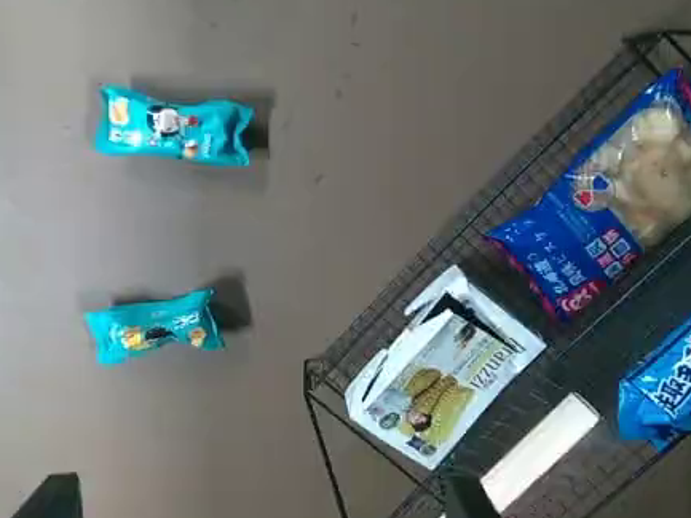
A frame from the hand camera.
The depth of the surface at (x=99, y=274) is 55.6 cm.
From the viewpoint of this photo, the surface at (x=441, y=498) is 61.1 cm away.
The camera sees the surface at (x=495, y=61) at a depth of 52.6 cm.
The depth of the surface at (x=471, y=120) is 53.7 cm.
Of the surface at (x=562, y=354) and the surface at (x=604, y=421), the more remote from the camera is the surface at (x=562, y=354).
The scene depth at the surface at (x=543, y=102) is 53.5 cm.
